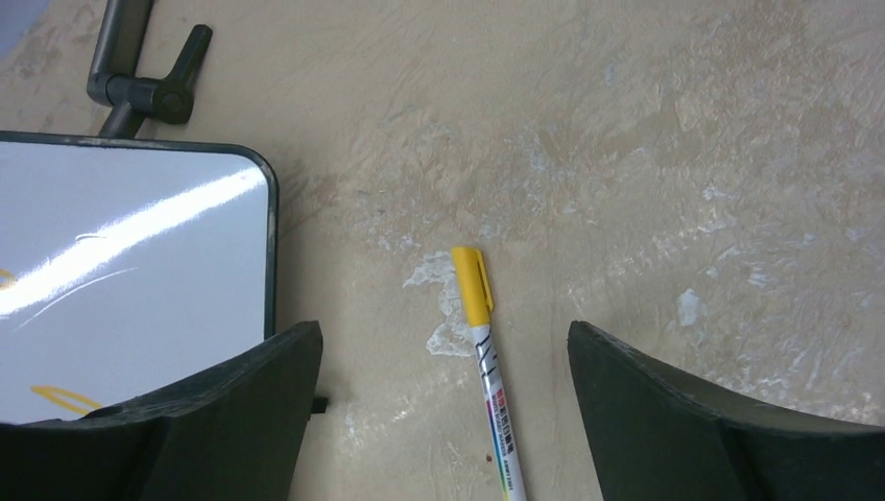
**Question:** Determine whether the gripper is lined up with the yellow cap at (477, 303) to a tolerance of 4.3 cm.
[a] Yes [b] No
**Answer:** b

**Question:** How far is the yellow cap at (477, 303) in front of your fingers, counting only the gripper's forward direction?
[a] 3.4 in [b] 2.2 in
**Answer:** b

